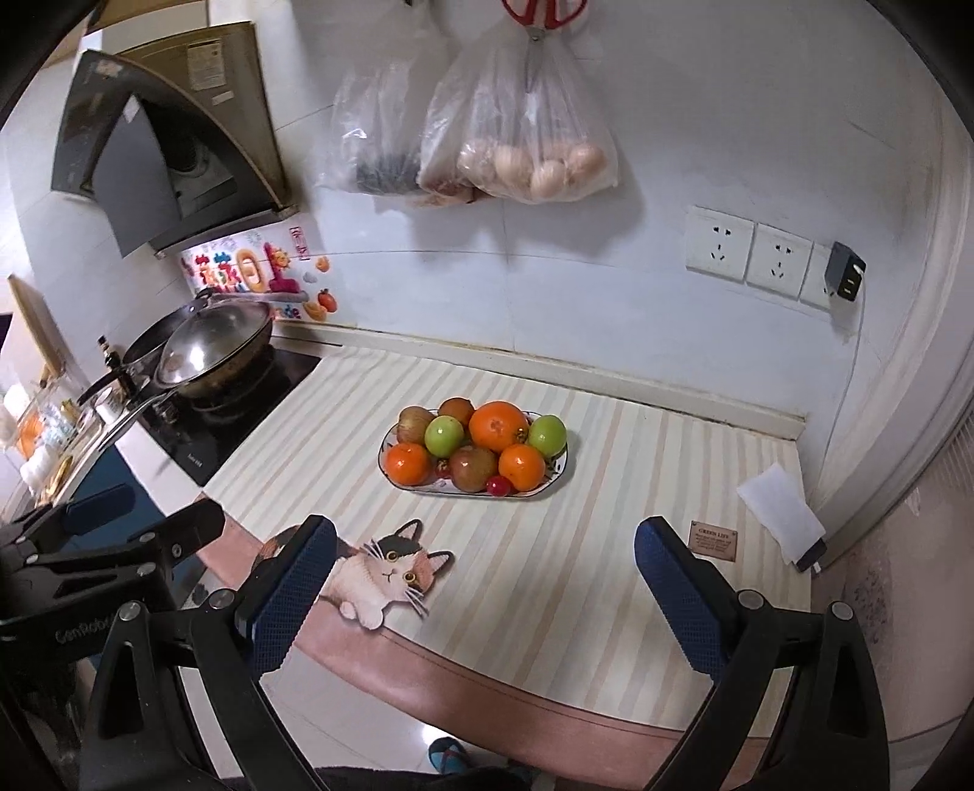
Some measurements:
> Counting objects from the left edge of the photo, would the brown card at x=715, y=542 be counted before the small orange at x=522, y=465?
No.
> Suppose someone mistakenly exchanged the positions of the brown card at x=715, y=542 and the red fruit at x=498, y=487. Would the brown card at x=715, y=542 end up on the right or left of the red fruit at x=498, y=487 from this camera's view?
Left.
